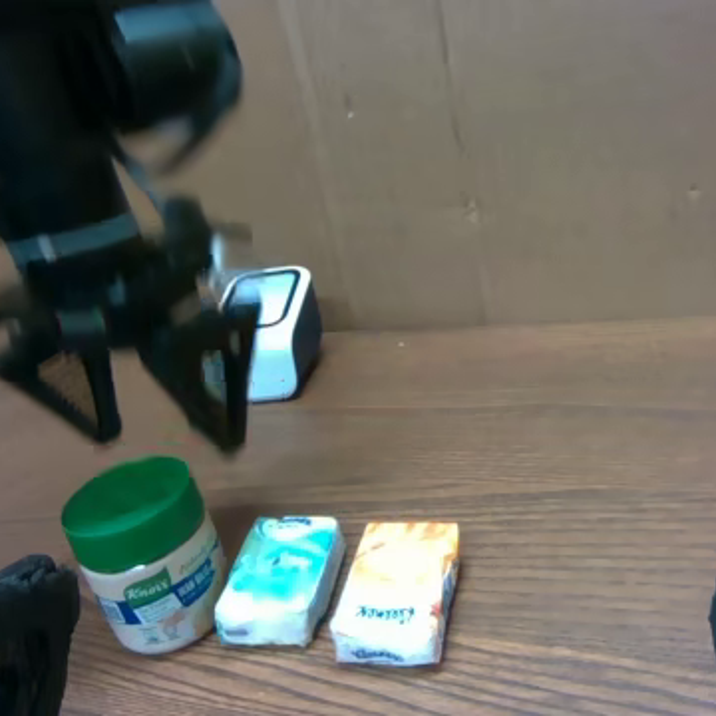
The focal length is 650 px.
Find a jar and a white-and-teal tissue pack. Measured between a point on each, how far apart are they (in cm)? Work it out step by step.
Jar: at (140, 530), depth ≈ 30.6 cm
White-and-teal tissue pack: at (273, 605), depth ≈ 32.3 cm
Gap across the image ≈ 7.3 cm
Depth gap = 32.3 - 30.6 = 1.7 cm
Distance = √(gap across the image² + depth gap²) = √(7.3² + 1.7²) = 7.5 cm
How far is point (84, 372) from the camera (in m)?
0.356
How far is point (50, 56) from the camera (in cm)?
26.0
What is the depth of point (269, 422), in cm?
55.1
